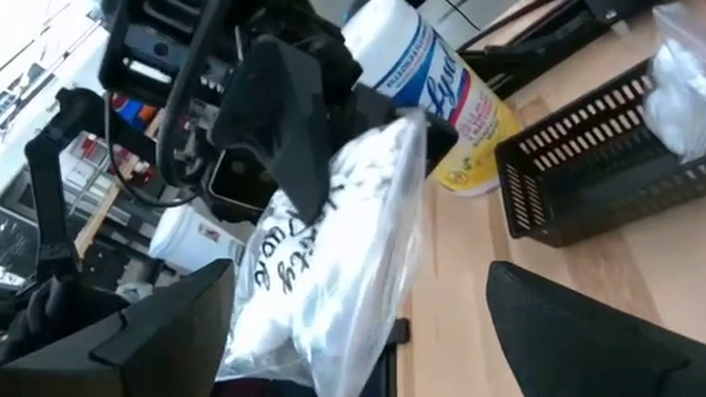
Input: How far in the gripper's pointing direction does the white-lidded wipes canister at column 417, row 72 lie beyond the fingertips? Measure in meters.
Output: Approx. 0.299 m.
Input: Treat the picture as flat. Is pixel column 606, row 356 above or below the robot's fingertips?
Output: Below.
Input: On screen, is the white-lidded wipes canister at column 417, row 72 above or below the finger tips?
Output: Above.
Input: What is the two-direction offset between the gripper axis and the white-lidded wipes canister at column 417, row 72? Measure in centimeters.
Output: Right by 7.3 cm, up by 2.9 cm.
